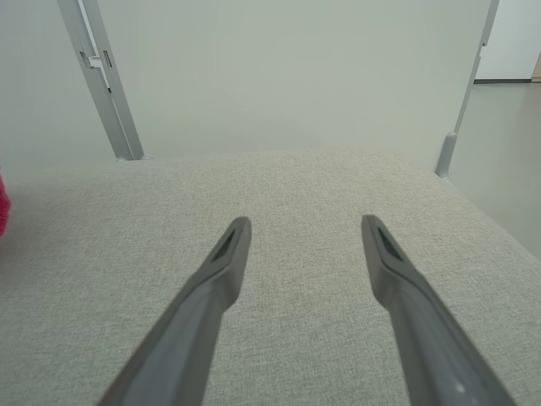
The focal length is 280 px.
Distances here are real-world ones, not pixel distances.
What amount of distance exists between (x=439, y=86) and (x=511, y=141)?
4.912 feet

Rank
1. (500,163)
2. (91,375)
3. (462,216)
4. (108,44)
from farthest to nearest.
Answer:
(500,163)
(108,44)
(462,216)
(91,375)

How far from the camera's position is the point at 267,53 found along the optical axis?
0.690 metres

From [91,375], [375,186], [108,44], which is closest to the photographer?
[91,375]

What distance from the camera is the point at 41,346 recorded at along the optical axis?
0.199 metres

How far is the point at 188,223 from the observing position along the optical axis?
299 mm

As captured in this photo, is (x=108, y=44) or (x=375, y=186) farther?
(x=108, y=44)

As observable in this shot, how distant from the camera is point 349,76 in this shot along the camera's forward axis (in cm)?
73.9

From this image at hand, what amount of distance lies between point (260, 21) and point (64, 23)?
1.408 ft

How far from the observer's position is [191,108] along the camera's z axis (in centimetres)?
74.4

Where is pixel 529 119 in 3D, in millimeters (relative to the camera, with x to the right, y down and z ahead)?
(2093, -681, 2018)

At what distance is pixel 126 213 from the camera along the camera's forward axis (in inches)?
12.55

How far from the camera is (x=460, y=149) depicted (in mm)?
1679

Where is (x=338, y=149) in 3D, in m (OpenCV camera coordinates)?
(0.121, -0.093, 0.481)

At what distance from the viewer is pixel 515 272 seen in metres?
0.235

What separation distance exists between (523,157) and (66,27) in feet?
7.220

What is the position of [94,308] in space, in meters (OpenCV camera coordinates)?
(-0.134, 0.080, 0.220)

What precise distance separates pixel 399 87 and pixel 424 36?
0.452 ft

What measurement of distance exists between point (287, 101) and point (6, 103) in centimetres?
68.6

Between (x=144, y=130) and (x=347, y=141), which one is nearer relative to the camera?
(x=144, y=130)

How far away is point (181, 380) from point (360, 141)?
2.869ft

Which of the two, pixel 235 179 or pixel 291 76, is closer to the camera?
pixel 235 179

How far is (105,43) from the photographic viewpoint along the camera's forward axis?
646mm
